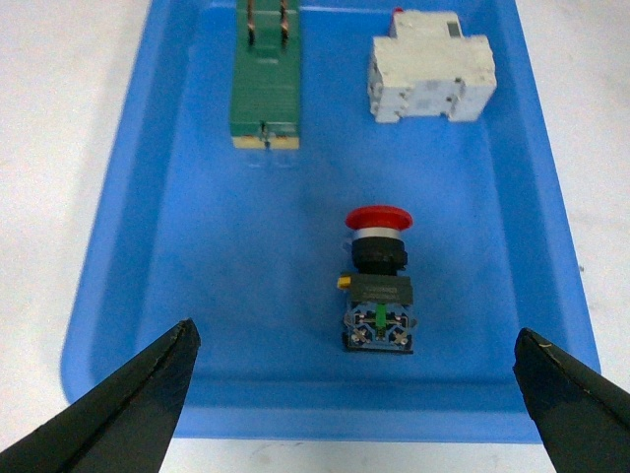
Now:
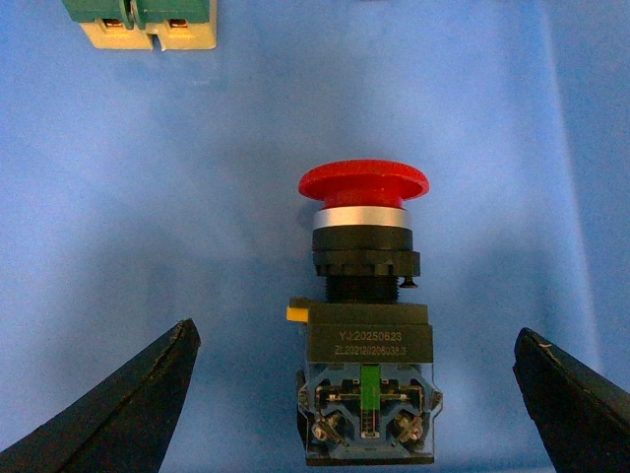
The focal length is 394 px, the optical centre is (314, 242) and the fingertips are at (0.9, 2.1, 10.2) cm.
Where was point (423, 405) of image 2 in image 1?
[408, 325]
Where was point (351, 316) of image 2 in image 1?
[372, 280]
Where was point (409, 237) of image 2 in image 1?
[402, 245]
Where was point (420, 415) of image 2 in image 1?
[406, 331]
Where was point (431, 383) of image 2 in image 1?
[412, 315]
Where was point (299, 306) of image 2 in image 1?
[345, 276]
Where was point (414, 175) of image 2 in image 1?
[406, 215]
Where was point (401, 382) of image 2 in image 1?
[396, 314]
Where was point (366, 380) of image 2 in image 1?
[379, 312]
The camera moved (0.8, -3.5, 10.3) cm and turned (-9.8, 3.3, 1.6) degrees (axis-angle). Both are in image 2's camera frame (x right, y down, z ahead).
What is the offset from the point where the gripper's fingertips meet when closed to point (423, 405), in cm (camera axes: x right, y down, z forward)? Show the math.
Same point in image 1: (408, 325)
Lens distortion: small
Corrected for the turn = (408, 325) rotated by (9.8, -3.3, -1.6) degrees = (384, 254)
Parallax in y = 254 - 405 = -151 px
Pixels from centre = 254 - 242 = 12 px
Depth = (focal length * move down - pixels from centre * move ahead) / parallax = (394 * (-3.5) - 12 * 10.3) / (-151) = (-1379 - 123.6) / (-151) = -1502.6 / (-151) = 10.0 cm
Right of the camera = (x - centre x) * depth / focal length = (423 - 314) * 10.0 / 394 = 2.8 cm
Down from the camera = (y - centre y) * depth / focal length = (405 - 242) * 10.0 / 394 = 4.1 cm
From the fingertips = (right, down, depth) - fingertips = (2.8, 4.1, 10.0) - (0.9, 2.1, 10.2) = (1.9, 2.0, -0.2) cm
Between the fingers? maybe
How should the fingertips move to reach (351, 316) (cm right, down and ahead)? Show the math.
Same point in image 1: (372, 280)
Lens distortion: small
Corrected for the turn = (372, 280) rotated by (9.8, -3.3, -1.6) degrees = (349, 211)
Parallax in y = 211 - 316 = -105 px
Pixels from centre = 211 - 242 = -31 px
Depth = (focal length * move down - pixels from centre * move ahead) / parallax = (394 * (-3.5) - (-31) * 10.3) / (-105) = (-1379 - (-319.3)) / (-105) = -1059.7 / (-105) = 10.1 cm
Right of the camera = (x - centre x) * depth / focal length = (351 - 314) * 10.1 / 394 = 0.9 cm
Down from the camera = (y - centre y) * depth / focal length = (316 - 242) * 10.1 / 394 = 1.9 cm
From the fingertips = (right, down, depth) - fingertips = (0.9, 1.9, 10.1) - (0.9, 2.1, 10.2) = (0.0, -0.2, -0.1) cm
Between the fingers? yes
